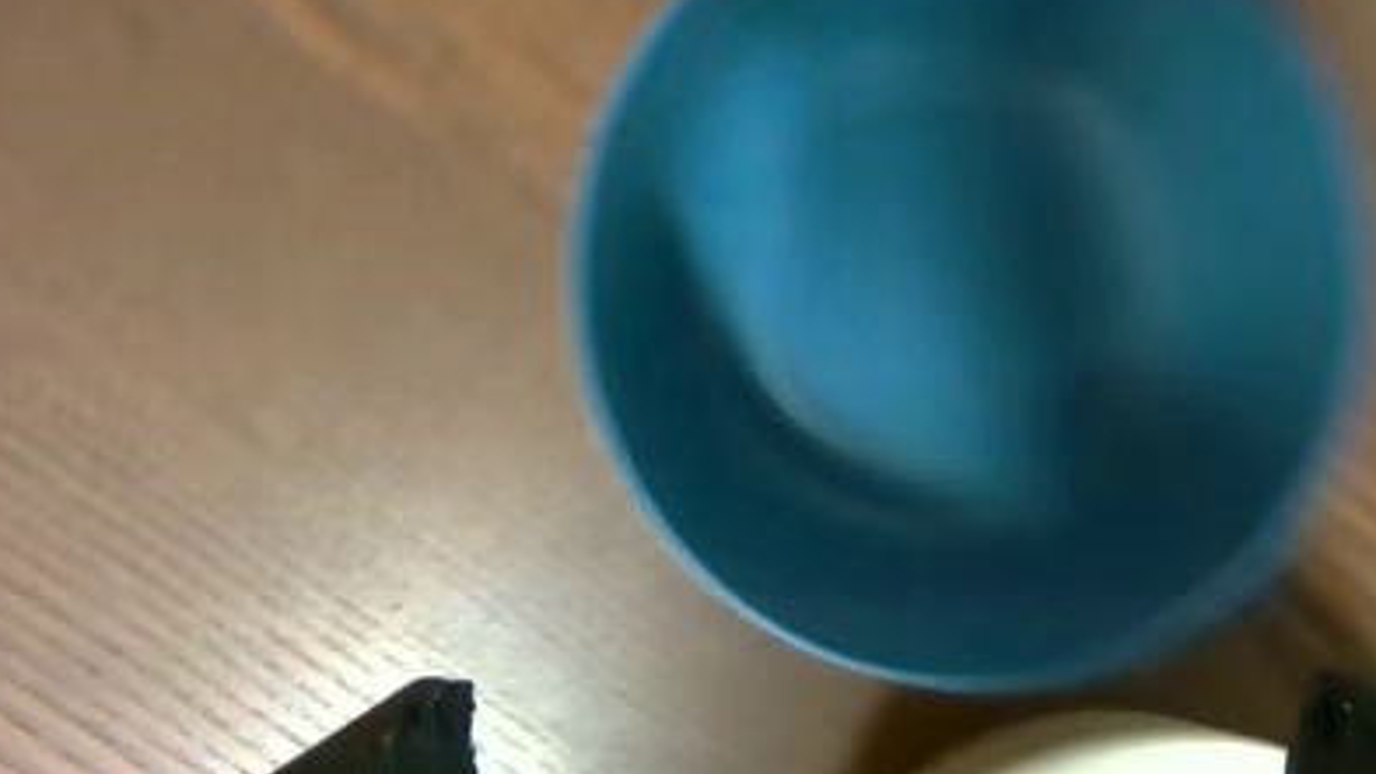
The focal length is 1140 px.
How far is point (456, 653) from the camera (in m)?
0.28
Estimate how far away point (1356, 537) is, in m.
0.32
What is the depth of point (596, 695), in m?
0.28
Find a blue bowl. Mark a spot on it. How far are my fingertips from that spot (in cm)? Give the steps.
Where the fingertips would meet: at (846, 734), depth ≈ 9.5 cm
Blue bowl: at (971, 281), depth ≈ 29.6 cm
Ahead = object depth - fingertip depth = 29.6 - 9.5 = 20.1 cm
Right of the fingertips ≈ 3.0 cm
Down from the fingertips ≈ -4.7 cm
Straight-line distance = √(ahead² + right² + down²) = √(20.1² + 3.0² + (-4.7)²) = 20.9 cm
